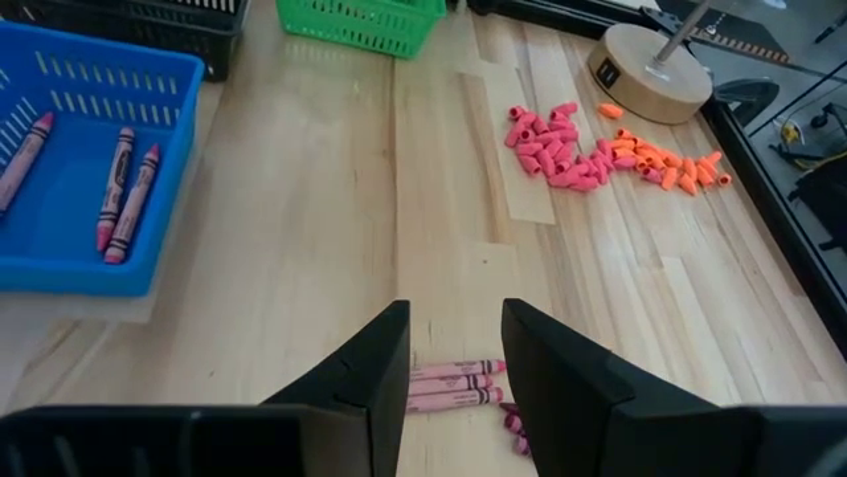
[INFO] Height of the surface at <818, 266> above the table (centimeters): 1.9
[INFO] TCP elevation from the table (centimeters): 15.4
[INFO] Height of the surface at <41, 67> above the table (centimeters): 3.5
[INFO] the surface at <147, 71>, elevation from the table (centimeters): 4.5
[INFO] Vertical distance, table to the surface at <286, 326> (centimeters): 0.0
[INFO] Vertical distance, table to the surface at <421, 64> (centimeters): 0.0
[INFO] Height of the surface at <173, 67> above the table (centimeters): 5.1
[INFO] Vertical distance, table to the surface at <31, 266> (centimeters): 5.7
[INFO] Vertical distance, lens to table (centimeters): 24.9
